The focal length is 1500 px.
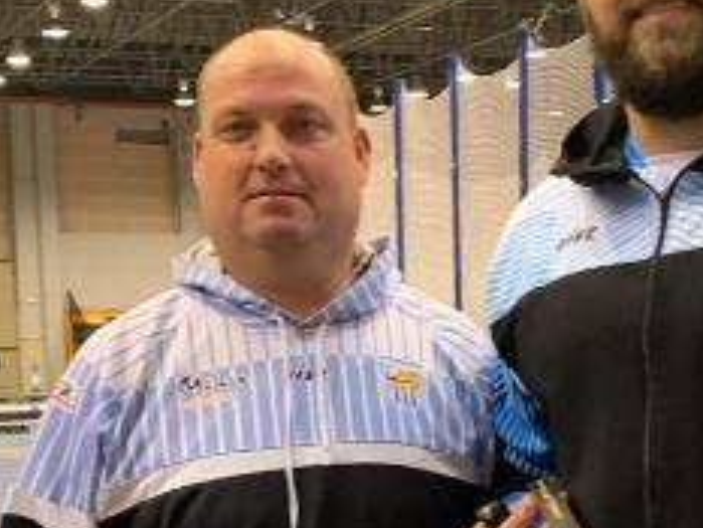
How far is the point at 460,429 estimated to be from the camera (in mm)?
1954

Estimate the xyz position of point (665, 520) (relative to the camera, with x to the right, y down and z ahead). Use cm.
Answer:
(33, 27, 154)

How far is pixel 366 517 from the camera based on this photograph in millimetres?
1880

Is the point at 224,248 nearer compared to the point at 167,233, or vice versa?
the point at 224,248

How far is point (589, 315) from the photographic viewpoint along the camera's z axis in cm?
163

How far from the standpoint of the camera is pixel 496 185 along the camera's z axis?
7.37 metres

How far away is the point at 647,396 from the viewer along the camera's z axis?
156cm

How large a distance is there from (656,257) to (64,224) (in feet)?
88.0

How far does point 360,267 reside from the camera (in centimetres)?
209

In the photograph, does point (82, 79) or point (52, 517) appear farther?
point (82, 79)

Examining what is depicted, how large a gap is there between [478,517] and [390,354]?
26 centimetres

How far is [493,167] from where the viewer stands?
24.2ft

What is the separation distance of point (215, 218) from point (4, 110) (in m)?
26.5

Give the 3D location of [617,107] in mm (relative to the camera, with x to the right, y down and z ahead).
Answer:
(318, -188, 1782)

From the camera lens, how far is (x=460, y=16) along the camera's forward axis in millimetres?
23257

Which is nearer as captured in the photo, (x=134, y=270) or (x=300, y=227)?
(x=300, y=227)

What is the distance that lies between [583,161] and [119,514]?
735 mm

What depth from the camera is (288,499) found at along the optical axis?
6.15ft

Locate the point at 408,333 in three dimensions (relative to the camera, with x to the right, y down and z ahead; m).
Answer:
(0.08, 0.09, 2.02)

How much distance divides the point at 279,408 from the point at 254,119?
1.22ft

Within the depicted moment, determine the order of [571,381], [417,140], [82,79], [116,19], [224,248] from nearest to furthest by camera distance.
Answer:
[571,381] < [224,248] < [417,140] < [116,19] < [82,79]

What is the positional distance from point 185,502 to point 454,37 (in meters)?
23.0

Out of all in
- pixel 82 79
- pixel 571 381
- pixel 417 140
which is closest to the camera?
pixel 571 381
